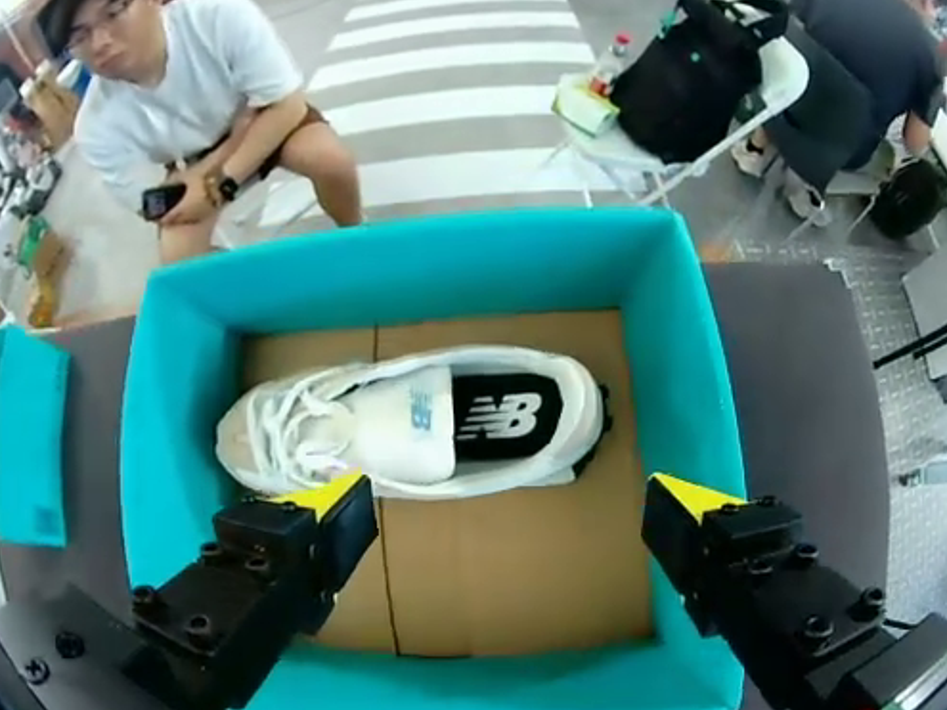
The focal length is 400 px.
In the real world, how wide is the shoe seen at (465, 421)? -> 8.1 centimeters.
